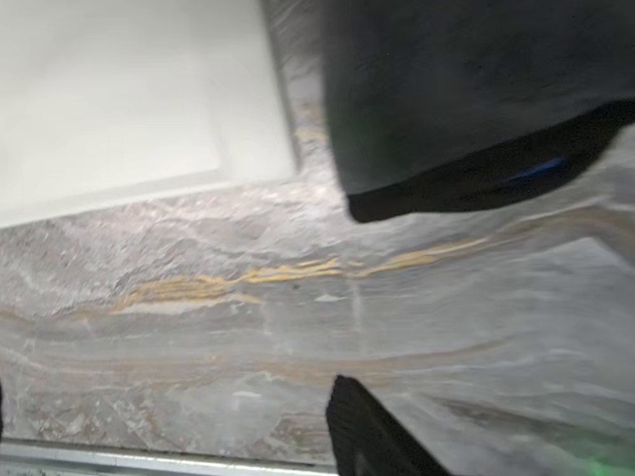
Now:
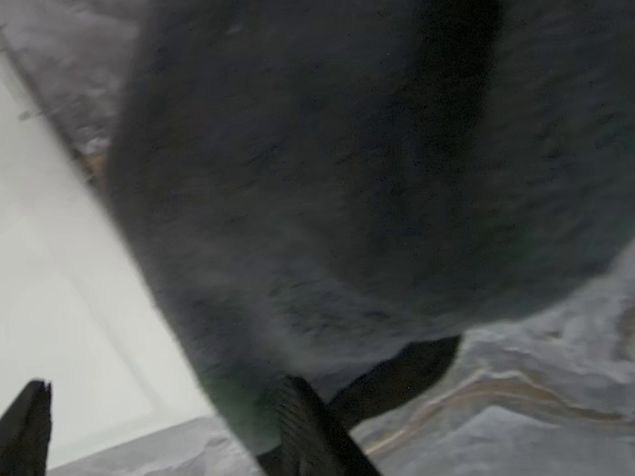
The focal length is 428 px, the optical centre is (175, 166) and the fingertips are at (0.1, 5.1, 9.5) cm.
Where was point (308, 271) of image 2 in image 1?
[521, 0]
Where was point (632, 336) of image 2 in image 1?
out of view
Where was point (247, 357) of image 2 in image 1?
[394, 91]
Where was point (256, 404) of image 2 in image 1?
[386, 139]
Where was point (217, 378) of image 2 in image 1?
[356, 103]
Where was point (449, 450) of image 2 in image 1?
[519, 271]
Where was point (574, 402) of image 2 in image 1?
out of view
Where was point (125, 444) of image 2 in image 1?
[183, 195]
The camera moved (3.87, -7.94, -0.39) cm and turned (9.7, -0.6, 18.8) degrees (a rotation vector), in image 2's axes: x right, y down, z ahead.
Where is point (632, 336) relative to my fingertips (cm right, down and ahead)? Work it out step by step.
Match in image 1: out of view, so can't triangulate
Depth by eye ≈ 13.0 cm
Right of the camera ≈ 14.0 cm
Down from the camera ≈ 4.8 cm
From the fingertips = (right, down, depth) − fingertips = (14.0, 4.8, 13.0) − (0.1, 5.1, 9.5) = (13.9, -0.3, 3.5) cm
Between the fingers? no
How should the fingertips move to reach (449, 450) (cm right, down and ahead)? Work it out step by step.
Match in image 1: (519, 271)
Lens distortion: small
With the camera's turn undone = (519, 271) rotated by (-9.7, 0.6, -18.8) degrees = (567, 226)
Parallax in y = 226 − 450 = -224 px
Pixels from centre = 226 − 166 = 60 px
Depth = (focal length × move down − pixels from centre × move ahead) / parallax = (428 × (-7.94) − 60 × (-0.39)) / (-224) = (-3398.32 − (-23.4)) / (-224) = -3374.92 / (-224) = 15.1 cm
Right of the camera ≈ 9.7 cm
Down from the camera ≈ 9.4 cm
From the fingertips = (right, down, depth) − fingertips = (9.7, 9.4, 15.1) − (0.1, 5.1, 9.5) = (9.6, 4.3, 5.6) cm
Between the fingers? no
